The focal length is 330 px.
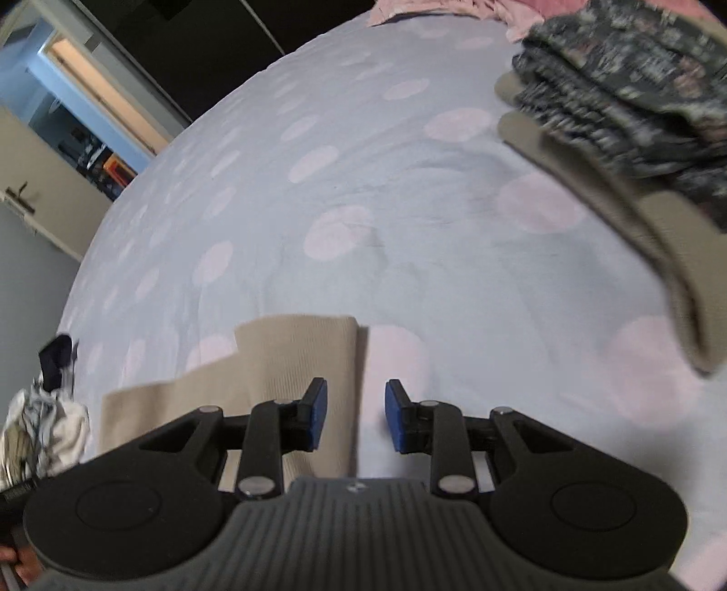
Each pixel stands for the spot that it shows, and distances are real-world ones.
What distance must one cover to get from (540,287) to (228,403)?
0.805 ft

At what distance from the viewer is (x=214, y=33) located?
132.4 cm

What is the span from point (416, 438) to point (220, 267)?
13.48 inches

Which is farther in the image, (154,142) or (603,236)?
(154,142)

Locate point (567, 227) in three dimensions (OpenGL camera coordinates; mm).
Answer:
(145, 56, -201)

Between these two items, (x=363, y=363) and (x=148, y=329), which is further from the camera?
(x=148, y=329)

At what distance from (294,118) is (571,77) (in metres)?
0.47

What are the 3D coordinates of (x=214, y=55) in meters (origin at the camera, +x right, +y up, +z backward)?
(-0.823, 1.452, -1.432)

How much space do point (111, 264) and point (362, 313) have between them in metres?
0.74

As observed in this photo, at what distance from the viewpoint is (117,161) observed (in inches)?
100.80

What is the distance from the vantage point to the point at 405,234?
0.27 metres

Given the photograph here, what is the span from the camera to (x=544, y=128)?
16.8 centimetres

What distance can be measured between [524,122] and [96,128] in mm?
3537

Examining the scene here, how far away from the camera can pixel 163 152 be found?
3.345 ft

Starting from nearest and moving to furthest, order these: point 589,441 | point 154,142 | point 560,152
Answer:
point 589,441
point 560,152
point 154,142

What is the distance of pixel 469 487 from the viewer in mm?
55

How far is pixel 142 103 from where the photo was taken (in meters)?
1.46

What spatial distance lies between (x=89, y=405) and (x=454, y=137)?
62.8cm

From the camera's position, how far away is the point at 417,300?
23.2 cm

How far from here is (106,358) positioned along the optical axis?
437 millimetres

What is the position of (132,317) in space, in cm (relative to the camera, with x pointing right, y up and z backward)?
(-34.6, -1.3, -44.5)

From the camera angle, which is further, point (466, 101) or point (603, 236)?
point (466, 101)

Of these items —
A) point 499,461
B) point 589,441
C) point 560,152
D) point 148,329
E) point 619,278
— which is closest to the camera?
point 499,461
